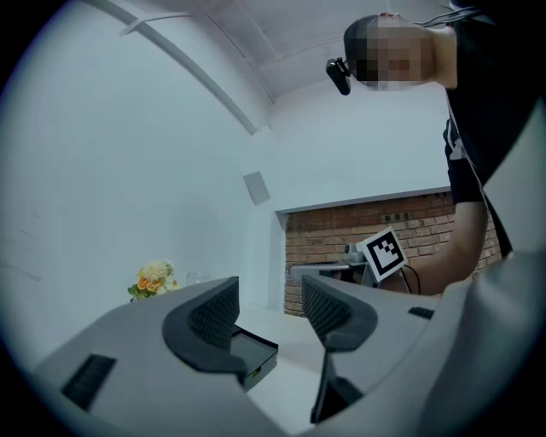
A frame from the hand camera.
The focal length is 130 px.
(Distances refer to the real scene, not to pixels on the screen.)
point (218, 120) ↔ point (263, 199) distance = 64.1cm
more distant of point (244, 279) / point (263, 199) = point (263, 199)
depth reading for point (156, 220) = 40.2cm
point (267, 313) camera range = 57.4cm
